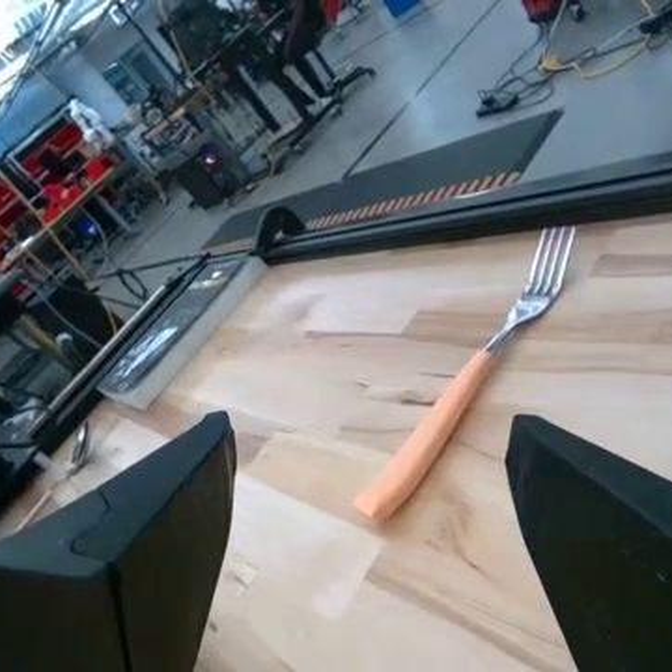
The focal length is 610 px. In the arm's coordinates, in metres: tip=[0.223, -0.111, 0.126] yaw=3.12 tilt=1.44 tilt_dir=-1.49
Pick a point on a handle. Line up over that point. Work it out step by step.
Handle: pixel (379, 501)
Spot straight below the gripper: below the picture
Offset right in the picture ~ -0.071 m
Offset up in the picture ~ 0.132 m
Picture right, in the arm's axes = (cos(yaw), sin(yaw)) = (cos(3.12), sin(3.12)) = (-1.000, 0.022)
Picture up, in the arm's axes = (-sin(yaw), cos(yaw)) = (-0.022, -1.000)
Move = offset right * picture right + offset up * picture up = -0.071 * (-1.000, 0.022) + 0.132 * (-0.022, -1.000) = (0.068, -0.134) m
Target = tip + move = (0.223, -0.111) + (0.068, -0.134) = (0.291, -0.245) m
Length of the move = sqrt(0.068**2 + (-0.134)**2) = 0.150 m
Lined up before the move (within 0.02 m)? 0.150 >= 0.02, so no
